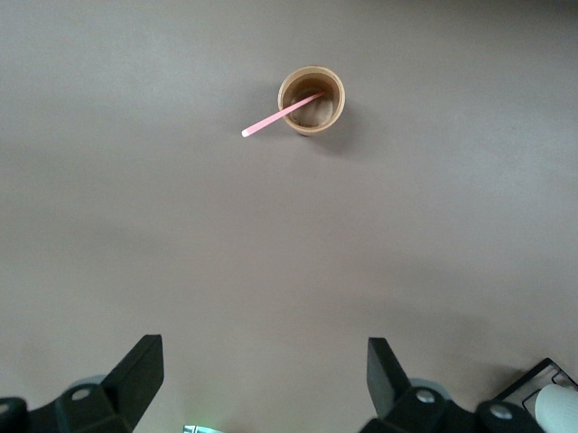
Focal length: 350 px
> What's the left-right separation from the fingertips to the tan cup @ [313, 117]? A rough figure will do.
Right by 5 cm
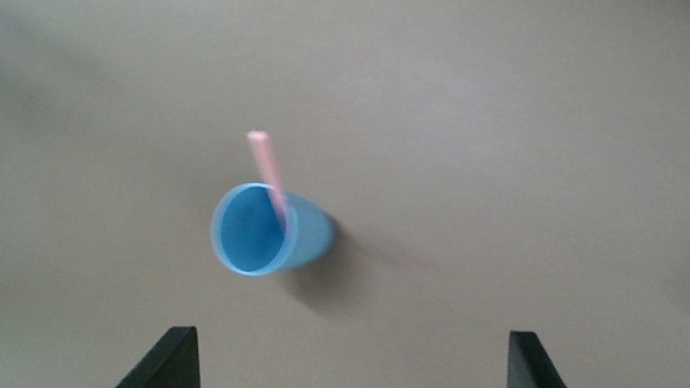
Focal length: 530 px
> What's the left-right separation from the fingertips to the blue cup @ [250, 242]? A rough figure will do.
Left by 12 cm
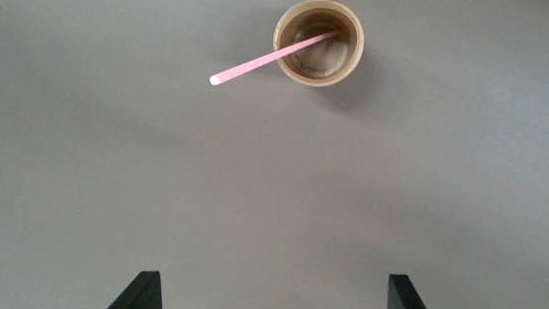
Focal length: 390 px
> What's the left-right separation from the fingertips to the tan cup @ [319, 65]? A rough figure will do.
Right by 3 cm
